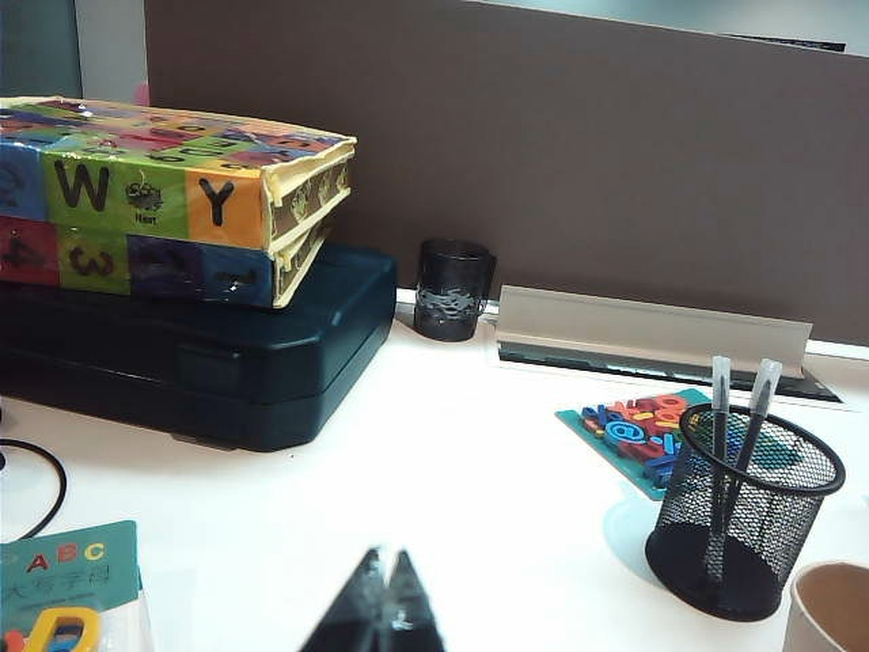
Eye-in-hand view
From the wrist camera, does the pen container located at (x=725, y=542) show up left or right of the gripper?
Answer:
Right
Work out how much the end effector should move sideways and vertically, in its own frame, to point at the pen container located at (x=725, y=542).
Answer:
Right: 6.5 inches / down: 7.8 inches
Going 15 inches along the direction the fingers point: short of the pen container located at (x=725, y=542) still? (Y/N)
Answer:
N
